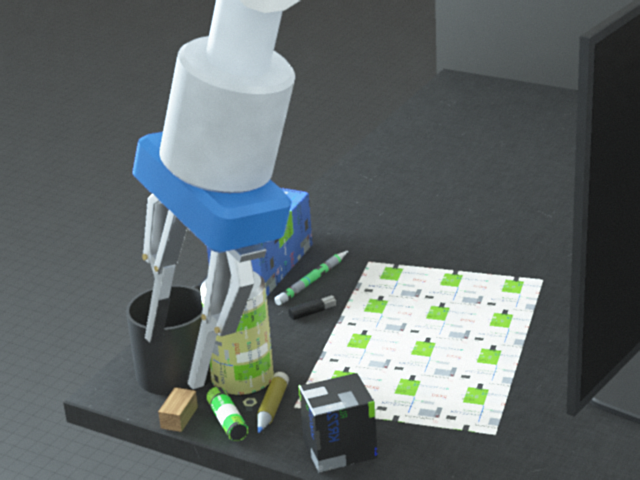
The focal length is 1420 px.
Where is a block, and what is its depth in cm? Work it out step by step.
Location: (178, 409)
Edges: (166, 401), (190, 417)
Apparent span = √((190 - 166)² + (417 - 401)²) = 29 px
True span ≈ 3.0 cm
Depth = focal length × true span / apparent span = 1420 × 3.0 / 29 = 146.9 cm
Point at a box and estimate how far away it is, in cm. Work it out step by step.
Location: (338, 421)
Edges: (329, 379), (348, 464)
Apparent span = √((348 - 329)² + (464 - 379)²) = 87 px
True span ≈ 8.4 cm
Depth = focal length × true span / apparent span = 1420 × 8.4 / 87 = 137.1 cm
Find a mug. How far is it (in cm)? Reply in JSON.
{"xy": [177, 343], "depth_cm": 146.5}
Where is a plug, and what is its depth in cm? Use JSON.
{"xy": [311, 307], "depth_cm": 161.0}
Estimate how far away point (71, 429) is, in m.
2.755
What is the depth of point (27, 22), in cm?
470.0
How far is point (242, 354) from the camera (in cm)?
145.8
